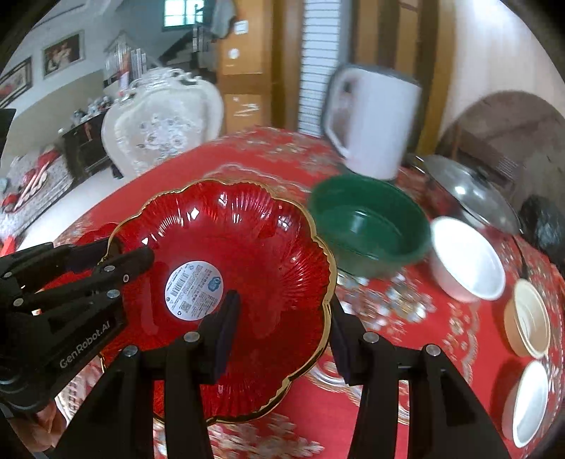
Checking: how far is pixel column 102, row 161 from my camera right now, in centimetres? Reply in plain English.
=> The distance from the camera to pixel column 102, row 161 comes out to 216.9cm.
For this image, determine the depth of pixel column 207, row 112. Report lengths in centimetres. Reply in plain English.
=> The estimated depth of pixel column 207, row 112 from the camera is 70.2cm.
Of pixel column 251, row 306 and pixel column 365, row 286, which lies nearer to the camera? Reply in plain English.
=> Looking at pixel column 251, row 306 and pixel column 365, row 286, the camera sits closer to pixel column 251, row 306.
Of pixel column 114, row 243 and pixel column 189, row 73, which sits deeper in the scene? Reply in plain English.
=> Seen from the camera, of pixel column 114, row 243 and pixel column 189, row 73 the further one is pixel column 189, row 73.
